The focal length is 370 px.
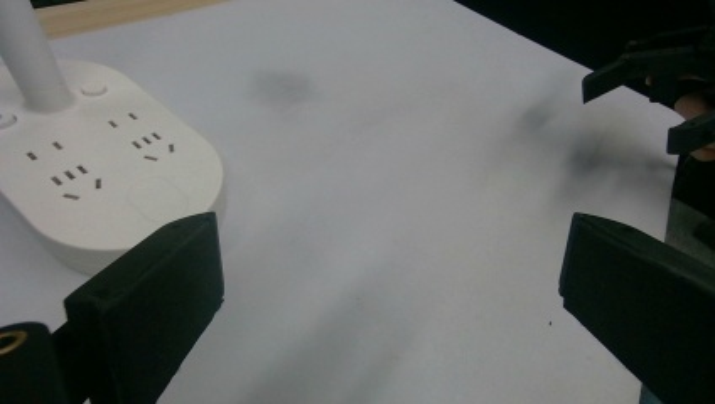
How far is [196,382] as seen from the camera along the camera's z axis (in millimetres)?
178

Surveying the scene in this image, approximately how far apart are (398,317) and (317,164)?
131 millimetres

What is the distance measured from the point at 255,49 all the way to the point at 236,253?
0.23 metres

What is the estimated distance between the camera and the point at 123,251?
0.18 meters

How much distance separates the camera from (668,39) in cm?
30.5

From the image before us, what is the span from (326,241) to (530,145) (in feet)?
0.80

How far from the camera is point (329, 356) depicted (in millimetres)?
200

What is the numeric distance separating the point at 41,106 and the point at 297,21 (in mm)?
282

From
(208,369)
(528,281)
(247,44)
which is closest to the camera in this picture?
(208,369)

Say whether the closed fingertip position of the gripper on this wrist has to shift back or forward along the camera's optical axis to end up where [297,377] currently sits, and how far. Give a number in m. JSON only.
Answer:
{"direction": "forward", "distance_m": 0.076}

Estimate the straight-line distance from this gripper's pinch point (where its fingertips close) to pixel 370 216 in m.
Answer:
0.15

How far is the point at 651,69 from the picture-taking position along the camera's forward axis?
30.6cm

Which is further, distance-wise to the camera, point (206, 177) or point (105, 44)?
point (105, 44)

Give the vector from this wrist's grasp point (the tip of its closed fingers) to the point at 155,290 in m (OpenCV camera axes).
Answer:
(-0.046, 0.009, -0.048)

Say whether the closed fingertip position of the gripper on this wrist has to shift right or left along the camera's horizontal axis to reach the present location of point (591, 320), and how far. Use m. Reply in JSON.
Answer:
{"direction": "right", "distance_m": 0.042}

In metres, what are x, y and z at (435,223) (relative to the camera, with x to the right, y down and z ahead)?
(0.059, 0.016, 0.276)

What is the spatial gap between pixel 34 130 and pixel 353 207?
0.644 ft

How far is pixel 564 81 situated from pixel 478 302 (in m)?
0.37

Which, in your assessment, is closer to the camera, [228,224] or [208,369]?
[208,369]

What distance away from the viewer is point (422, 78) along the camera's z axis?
1.317ft

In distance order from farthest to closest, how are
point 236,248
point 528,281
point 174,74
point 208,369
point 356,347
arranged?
point 174,74
point 528,281
point 236,248
point 356,347
point 208,369

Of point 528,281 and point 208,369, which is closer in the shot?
point 208,369

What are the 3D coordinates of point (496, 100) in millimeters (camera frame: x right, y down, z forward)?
(155, -114, 407)

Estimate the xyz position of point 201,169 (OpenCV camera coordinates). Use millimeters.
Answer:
(-92, -20, 216)

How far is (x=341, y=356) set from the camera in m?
0.20

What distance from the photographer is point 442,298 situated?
23.7 centimetres

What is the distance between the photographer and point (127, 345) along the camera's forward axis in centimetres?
5.9
